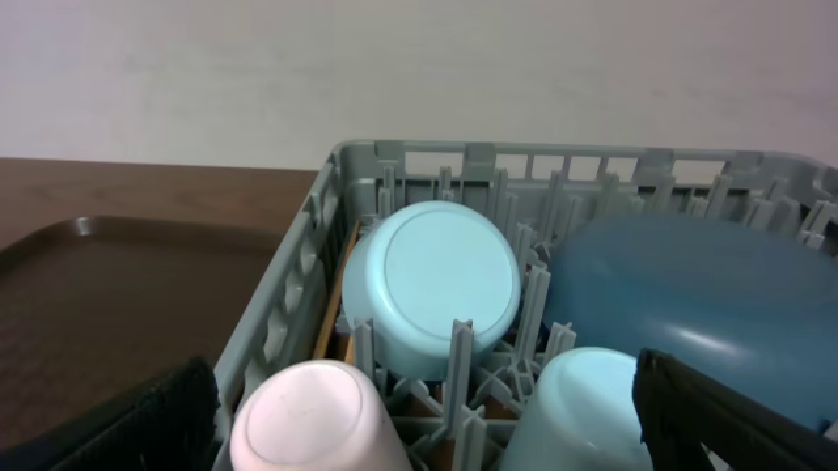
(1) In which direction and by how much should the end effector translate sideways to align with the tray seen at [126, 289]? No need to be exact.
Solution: It comes to 26 centimetres to the left.
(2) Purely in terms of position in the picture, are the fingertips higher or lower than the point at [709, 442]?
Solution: In the picture, the fingertips appear higher than the point at [709, 442].
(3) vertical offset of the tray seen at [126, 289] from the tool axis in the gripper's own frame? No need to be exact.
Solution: Move 13 centimetres down.
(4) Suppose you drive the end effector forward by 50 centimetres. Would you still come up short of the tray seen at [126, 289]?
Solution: Nope
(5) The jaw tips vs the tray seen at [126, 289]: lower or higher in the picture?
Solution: The jaw tips are lower in the picture.
